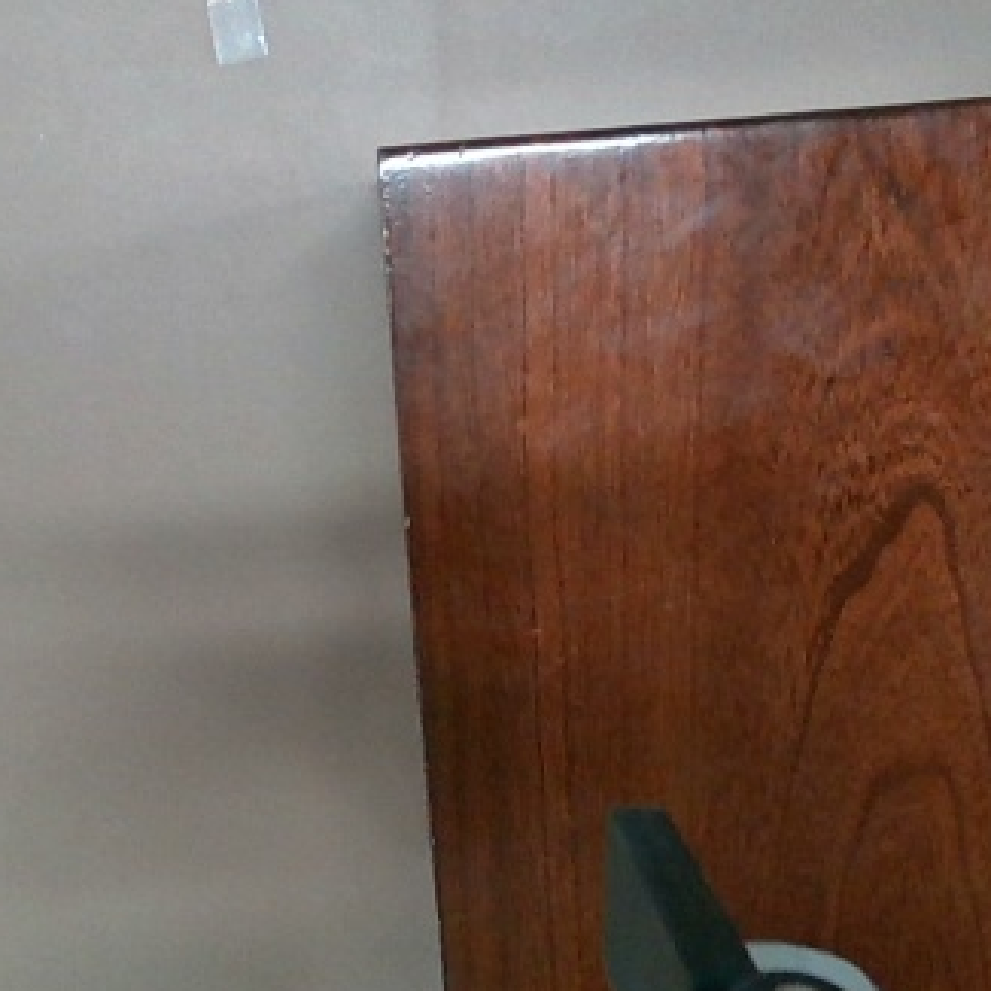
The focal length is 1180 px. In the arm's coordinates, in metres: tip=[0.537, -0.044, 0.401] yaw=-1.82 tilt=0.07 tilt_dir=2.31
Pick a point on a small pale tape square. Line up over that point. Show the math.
Small pale tape square: at (238, 28)
Going straight down, the gripper lands at: (348, 393)
Offset right in the image: about -0.047 m
Offset up in the image: about 0.171 m
Image right, in the arm's axes = (cos(yaw), sin(yaw)) = (cos(-1.82), sin(-1.82)) = (-0.247, -0.969)
Image up, in the arm's axes = (-sin(yaw), cos(yaw)) = (0.969, -0.247)
Move = offset right * image right + offset up * image up = -0.047 * (-0.247, -0.969) + 0.171 * (0.969, -0.247) = (0.177, 0.003) m
Goal = tip + move = (0.537, -0.044) + (0.177, 0.003) = (0.714, -0.041) m
Distance to move = sqrt(0.177^2 + 0.003^2) = 0.177 m
Lined up already (within 0.02 m)? 0.177 >= 0.02, so no
